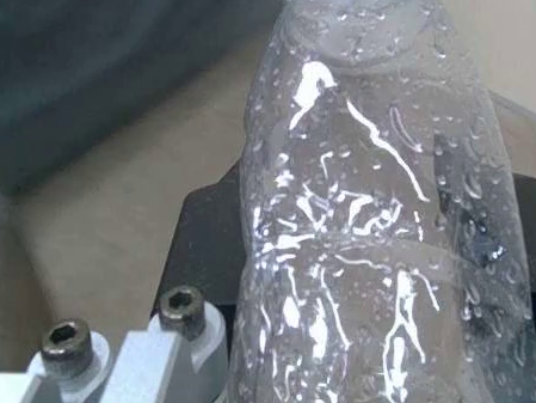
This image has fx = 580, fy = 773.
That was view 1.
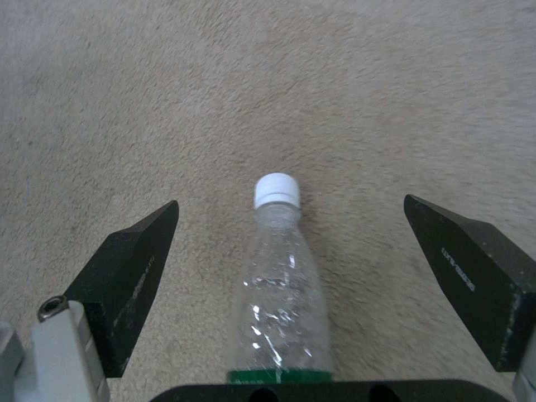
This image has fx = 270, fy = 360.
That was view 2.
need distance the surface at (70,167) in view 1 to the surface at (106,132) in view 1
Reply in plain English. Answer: The segment joining the surface at (70,167) in view 1 and the surface at (106,132) in view 1 has a length of 72 millimetres.
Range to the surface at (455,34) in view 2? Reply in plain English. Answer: The scene depth at the surface at (455,34) in view 2 is 234 millimetres.
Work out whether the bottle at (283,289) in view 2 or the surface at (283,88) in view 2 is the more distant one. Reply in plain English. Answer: Between the surface at (283,88) in view 2 and the bottle at (283,289) in view 2, the one that lies farther from the camera is the surface at (283,88) in view 2.
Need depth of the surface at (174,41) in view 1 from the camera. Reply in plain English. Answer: The surface at (174,41) in view 1 appears at a camera distance of 837 millimetres.
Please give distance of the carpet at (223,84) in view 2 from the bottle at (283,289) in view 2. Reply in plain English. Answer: The carpet at (223,84) in view 2 and the bottle at (283,289) in view 2 are 169 millimetres apart.
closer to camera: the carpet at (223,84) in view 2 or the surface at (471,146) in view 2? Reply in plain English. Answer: From the camera's viewpoint, the closer of the carpet at (223,84) in view 2 and the surface at (471,146) in view 2 is the surface at (471,146) in view 2.
